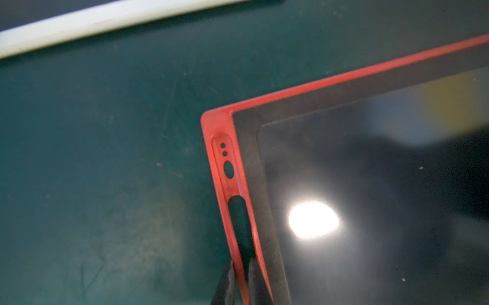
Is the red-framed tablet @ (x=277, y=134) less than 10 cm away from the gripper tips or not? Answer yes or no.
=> yes
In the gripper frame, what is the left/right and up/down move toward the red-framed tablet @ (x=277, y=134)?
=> right 1.7 cm, then up 6.3 cm
